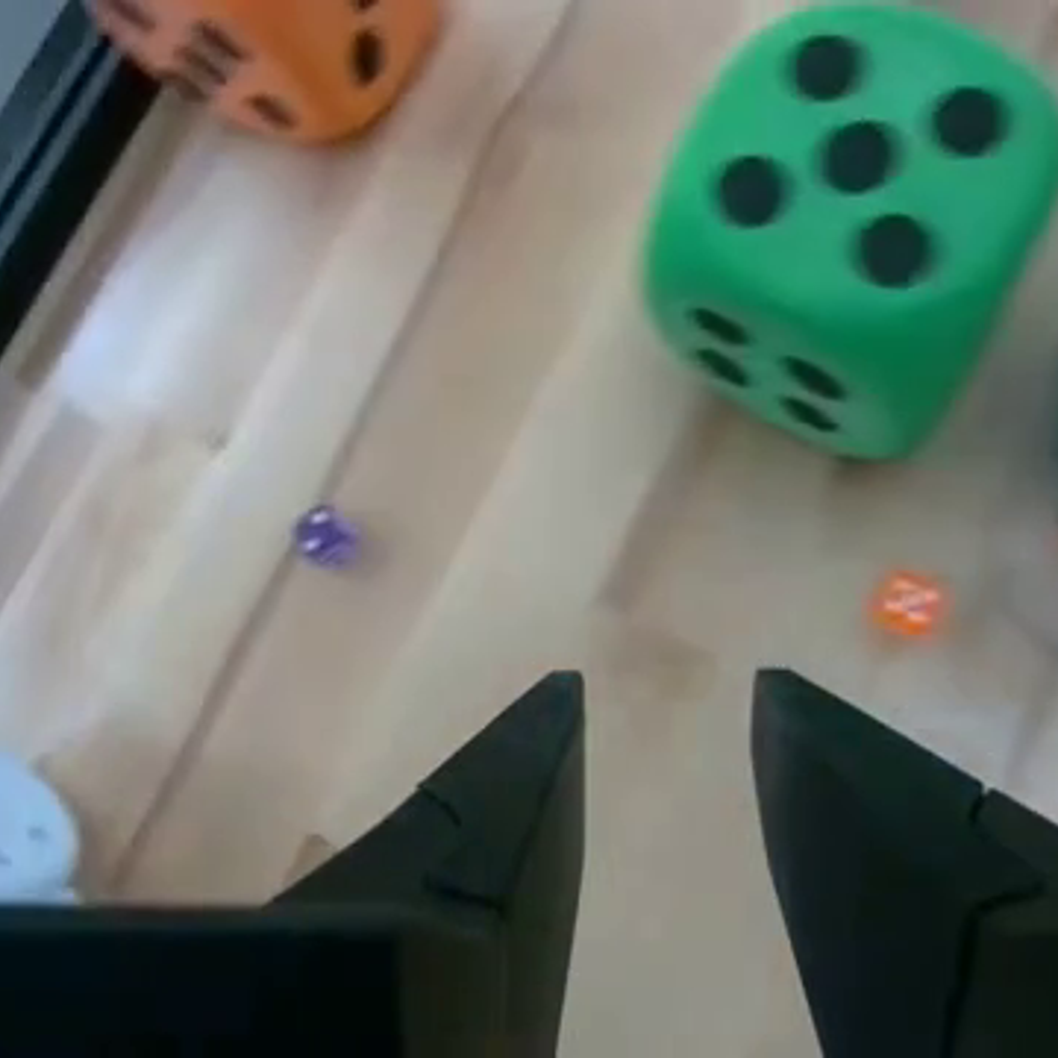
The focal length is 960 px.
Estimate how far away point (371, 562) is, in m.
0.286
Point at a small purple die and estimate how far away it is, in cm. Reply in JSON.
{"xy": [327, 539], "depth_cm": 27.9}
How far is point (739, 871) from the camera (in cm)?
24.9
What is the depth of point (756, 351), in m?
0.221
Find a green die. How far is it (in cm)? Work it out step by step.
Location: (868, 166)
Endpoints: (688, 133), (1002, 293)
Size in pixels = sqrt((1002 - 688)**2 + (293 - 133)**2) = 352 px
True size ~ 7.5 cm
Distance = focal length * true size / size in pixels = 960 * 7.5 / 352 = 20.5 cm
